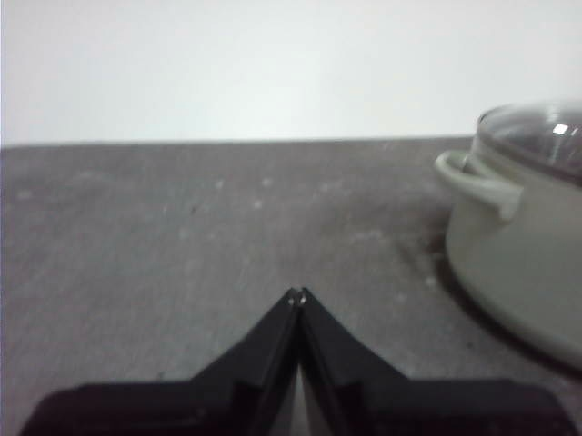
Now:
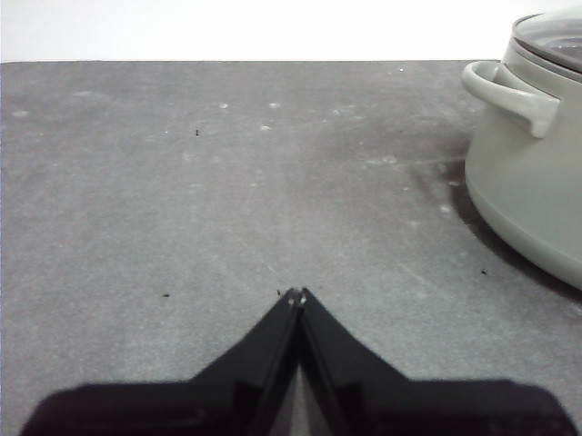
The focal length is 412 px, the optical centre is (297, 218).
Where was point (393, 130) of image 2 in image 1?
[378, 205]
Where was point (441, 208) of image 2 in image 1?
[426, 281]
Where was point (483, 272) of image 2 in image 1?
[469, 345]
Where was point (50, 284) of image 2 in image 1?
[48, 366]
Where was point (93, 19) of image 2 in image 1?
[98, 105]
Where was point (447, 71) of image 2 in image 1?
[428, 147]
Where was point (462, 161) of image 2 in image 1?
[444, 235]
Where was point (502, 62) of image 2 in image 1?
[472, 150]
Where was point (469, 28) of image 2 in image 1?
[445, 110]
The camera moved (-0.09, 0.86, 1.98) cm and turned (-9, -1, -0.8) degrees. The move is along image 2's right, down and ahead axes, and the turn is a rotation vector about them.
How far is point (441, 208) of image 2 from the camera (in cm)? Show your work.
In image 1: (426, 281)
Lens distortion: small
With the camera's turn undone = (426, 281) rotated by (9, 1, 0.8) degrees = (432, 218)
Parallax in y = 218 - 208 = 10 px
Pixels from centre = 218 - 218 = 0 px
Depth = (focal length * move down - pixels from centre * move ahead) / parallax = (412 * 0.86 - 0 * 1.98) / 10 = (354.32 - 0) / 10 = 354.32 / 10 = 35.4 cm
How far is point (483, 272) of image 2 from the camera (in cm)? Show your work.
In image 1: (469, 345)
Lens distortion: small
With the camera's turn undone = (469, 345) rotated by (9, 1, 0.8) degrees = (470, 280)
Parallax in x = 470 - 483 = -13 px
Pixels from centre = 470 - 297 = 173 px
Depth = (focal length * move right - pixels from centre * move ahead) / parallax = (412 * (-0.09) - 173 * 1.98) / (-13) = (-37.08 - 342.54) / (-13) = -379.62 / (-13) = 29.2 cm
